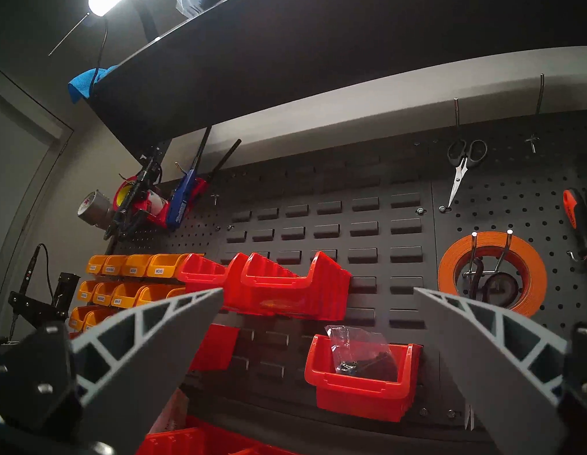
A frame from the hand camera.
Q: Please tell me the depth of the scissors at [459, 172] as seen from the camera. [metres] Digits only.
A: 0.401
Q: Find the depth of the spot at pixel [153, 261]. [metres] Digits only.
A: 0.621
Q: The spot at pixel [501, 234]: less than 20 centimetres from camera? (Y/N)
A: N.
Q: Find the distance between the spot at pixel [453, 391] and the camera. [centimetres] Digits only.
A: 33.1
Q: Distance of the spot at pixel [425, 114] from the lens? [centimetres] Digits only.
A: 67.5
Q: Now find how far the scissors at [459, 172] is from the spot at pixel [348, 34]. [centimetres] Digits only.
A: 38.3
